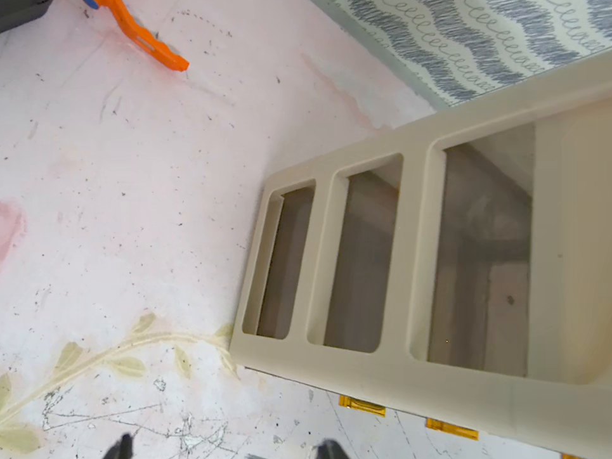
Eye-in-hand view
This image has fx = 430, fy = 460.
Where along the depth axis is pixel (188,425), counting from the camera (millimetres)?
314 millimetres
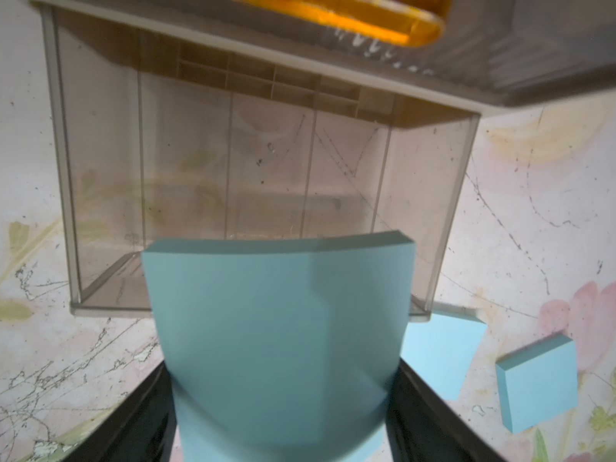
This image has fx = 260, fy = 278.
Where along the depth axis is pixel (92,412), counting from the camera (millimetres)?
192 millimetres
